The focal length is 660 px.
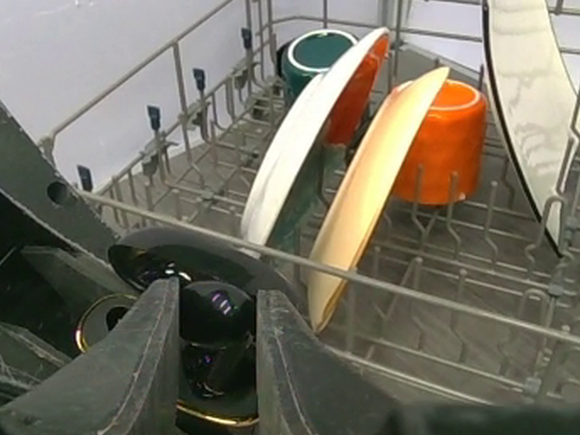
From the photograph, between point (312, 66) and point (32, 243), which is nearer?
point (32, 243)

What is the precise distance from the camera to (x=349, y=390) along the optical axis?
0.292 feet

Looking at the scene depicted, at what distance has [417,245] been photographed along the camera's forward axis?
580 millimetres

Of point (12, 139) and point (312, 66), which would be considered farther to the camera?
point (312, 66)

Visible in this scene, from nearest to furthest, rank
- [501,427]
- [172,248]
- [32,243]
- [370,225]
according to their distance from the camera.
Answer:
[501,427] < [172,248] < [32,243] < [370,225]

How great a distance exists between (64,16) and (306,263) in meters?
0.42

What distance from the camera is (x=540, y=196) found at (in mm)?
528

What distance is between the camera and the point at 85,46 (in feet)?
2.20

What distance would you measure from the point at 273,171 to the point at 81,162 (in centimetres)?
41.3

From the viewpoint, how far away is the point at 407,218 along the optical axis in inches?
23.74

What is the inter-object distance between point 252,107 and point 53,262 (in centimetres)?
58.3

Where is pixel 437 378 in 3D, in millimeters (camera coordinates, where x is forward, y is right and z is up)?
(497, 108, -119)

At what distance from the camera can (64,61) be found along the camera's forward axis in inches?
26.15

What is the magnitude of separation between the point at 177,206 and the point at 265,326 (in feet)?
1.74

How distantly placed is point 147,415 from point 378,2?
0.89 metres

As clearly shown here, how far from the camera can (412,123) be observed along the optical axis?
37.5 centimetres

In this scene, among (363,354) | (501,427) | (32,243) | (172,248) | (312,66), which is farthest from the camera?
(312,66)

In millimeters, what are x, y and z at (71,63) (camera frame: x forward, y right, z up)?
(669, -227, 160)

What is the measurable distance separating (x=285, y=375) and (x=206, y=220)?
54.5 cm

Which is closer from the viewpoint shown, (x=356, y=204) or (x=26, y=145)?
(x=26, y=145)

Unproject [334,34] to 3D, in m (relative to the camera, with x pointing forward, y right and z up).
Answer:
(0.664, 0.043, 0.181)

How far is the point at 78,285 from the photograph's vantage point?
0.19 metres

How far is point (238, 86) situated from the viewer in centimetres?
74.5
